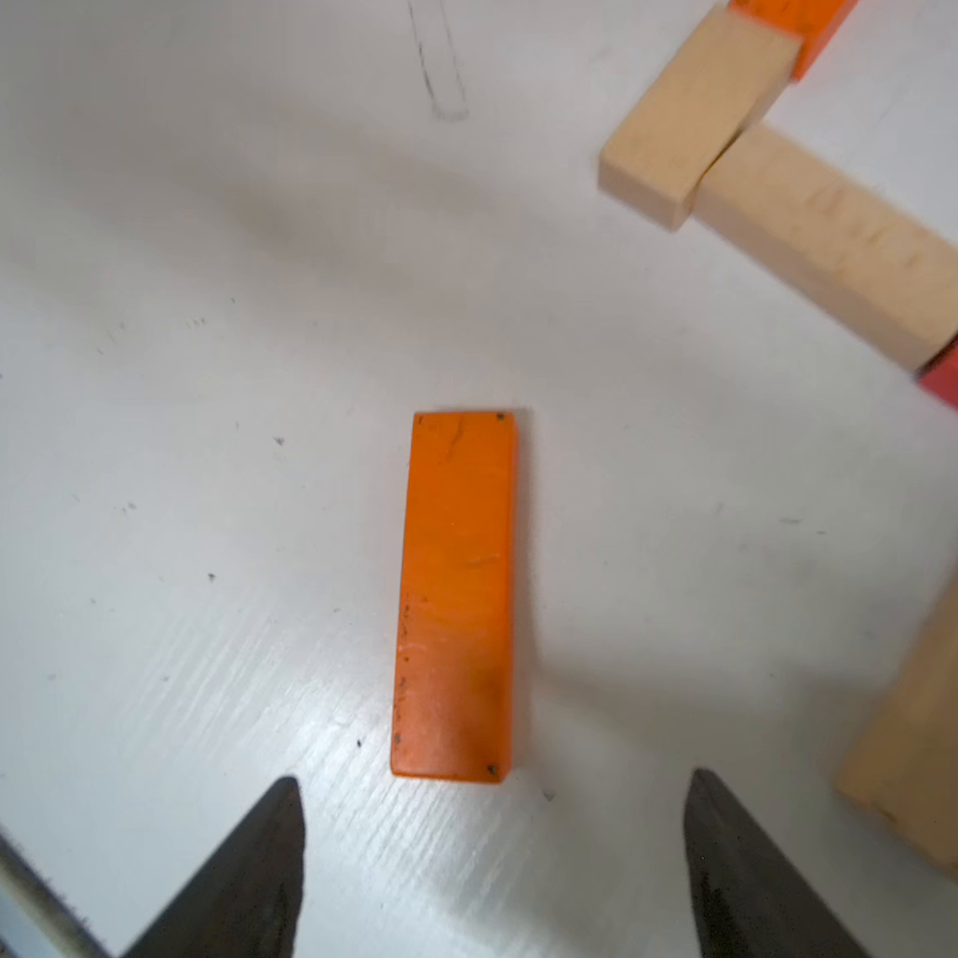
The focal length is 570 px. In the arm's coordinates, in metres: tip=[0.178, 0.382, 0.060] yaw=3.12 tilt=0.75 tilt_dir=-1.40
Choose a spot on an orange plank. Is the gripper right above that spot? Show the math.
Orange plank: pixel (452, 661)
Going straight down, the gripper lands at: (508, 769)
Error right in the picture ≈ -0.013 m
Error up in the picture ≈ 0.023 m
Picture right, in the arm's axes = (cos(yaw), sin(yaw)) = (cos(3.12), sin(3.12)) = (-1.000, 0.022)
Picture up, in the arm's axes = (-sin(yaw), cos(yaw)) = (-0.022, -1.000)
Move = error right × picture right + error up × picture up = -0.013 × (-1.000, 0.022) + 0.023 × (-0.022, -1.000) = (0.012, -0.023) m
New position = tip + move = (0.178, 0.382) + (0.012, -0.023) = (0.190, 0.359) m
Distance to move = √(0.012² + (-0.023)²) = 0.026 m
Lined up (within 0.02 m)? 0.026 ≥ 0.02, so no
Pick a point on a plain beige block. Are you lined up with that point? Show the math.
Plain beige block: pixel (839, 244)
Going straight down, the gripper lands at: (508, 769)
Error right in the picture ≈ 0.089 m
Error up in the picture ≈ 0.124 m
Picture right, in the arm's axes = (cos(yaw), sin(yaw)) = (cos(3.12), sin(3.12)) = (-1.000, 0.022)
Picture up, in the arm's axes = (-sin(yaw), cos(yaw)) = (-0.022, -1.000)
Move = error right × picture right + error up × picture up = 0.089 × (-1.000, 0.022) + 0.124 × (-0.022, -1.000) = (-0.092, -0.122) m
New position = tip + move = (0.178, 0.382) + (-0.092, -0.122) = (0.086, 0.260) m
Distance to move = √((-0.092)² + (-0.122)²) = 0.153 m
Lined up (within 0.02 m)? 0.153 ≥ 0.02, so no
